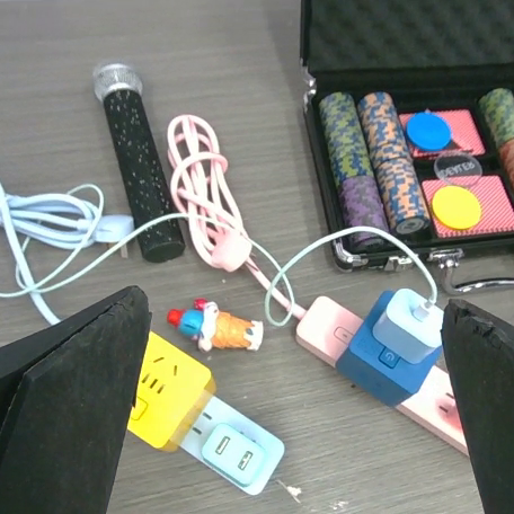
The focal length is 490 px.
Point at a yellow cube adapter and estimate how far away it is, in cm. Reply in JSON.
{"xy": [175, 384], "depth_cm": 32.5}
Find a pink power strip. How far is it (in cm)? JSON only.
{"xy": [328, 325], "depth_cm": 41.8}
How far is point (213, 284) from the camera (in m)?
0.45
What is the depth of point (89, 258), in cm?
45.0
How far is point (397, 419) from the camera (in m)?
0.41
